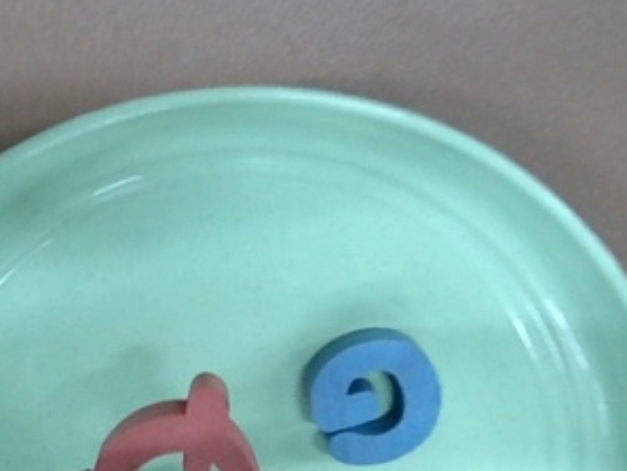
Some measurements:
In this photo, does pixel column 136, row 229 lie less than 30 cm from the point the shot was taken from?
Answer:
Yes
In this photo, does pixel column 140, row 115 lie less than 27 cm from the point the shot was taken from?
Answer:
Yes
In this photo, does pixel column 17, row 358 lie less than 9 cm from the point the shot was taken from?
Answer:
No
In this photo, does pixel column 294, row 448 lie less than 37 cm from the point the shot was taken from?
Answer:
Yes
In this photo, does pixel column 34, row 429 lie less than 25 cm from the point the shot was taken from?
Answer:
Yes
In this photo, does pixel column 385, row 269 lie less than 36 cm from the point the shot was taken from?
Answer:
Yes
